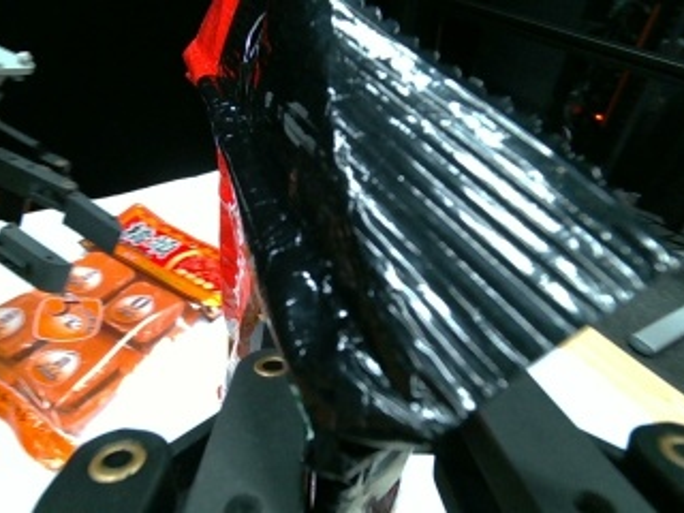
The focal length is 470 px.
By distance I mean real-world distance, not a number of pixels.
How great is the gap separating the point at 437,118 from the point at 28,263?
22.9cm

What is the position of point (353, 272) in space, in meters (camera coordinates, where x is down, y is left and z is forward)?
(0.002, -0.001, 0.062)

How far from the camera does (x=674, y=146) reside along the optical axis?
1.777 m

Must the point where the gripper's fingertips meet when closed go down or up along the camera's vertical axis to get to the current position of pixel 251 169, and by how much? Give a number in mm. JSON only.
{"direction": "up", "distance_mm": 25}

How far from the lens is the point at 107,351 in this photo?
1.206ft

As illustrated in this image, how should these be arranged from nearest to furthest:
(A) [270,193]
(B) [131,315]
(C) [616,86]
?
(A) [270,193]
(B) [131,315]
(C) [616,86]

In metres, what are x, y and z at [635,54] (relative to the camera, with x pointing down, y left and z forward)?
(-0.406, -0.588, 0.974)

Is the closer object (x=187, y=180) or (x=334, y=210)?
(x=334, y=210)

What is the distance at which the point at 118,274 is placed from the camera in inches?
17.06

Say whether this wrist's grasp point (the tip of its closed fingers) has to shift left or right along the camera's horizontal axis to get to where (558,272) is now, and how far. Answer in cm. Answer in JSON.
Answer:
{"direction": "right", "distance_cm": 2.5}

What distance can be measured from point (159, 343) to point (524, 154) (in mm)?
390

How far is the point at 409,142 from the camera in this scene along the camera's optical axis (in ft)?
0.220

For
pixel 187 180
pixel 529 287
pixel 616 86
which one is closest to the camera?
pixel 529 287

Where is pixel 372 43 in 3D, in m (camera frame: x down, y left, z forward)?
(-0.034, -0.005, 0.074)

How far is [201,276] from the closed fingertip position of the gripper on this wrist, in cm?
37.7

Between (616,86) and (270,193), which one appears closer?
(270,193)

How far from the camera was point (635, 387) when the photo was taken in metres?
0.426

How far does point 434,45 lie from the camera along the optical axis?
4.761 feet

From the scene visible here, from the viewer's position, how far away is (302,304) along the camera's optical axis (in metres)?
0.066

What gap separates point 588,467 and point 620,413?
1.326 ft

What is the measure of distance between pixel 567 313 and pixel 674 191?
2.188 m

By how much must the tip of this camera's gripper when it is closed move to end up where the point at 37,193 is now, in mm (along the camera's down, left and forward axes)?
(-48, 189, 159)

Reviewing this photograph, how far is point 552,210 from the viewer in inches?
2.39

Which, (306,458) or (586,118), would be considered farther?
(586,118)

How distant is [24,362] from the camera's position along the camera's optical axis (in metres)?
0.341

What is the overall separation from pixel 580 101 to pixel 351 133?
2018mm

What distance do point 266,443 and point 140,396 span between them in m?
0.342
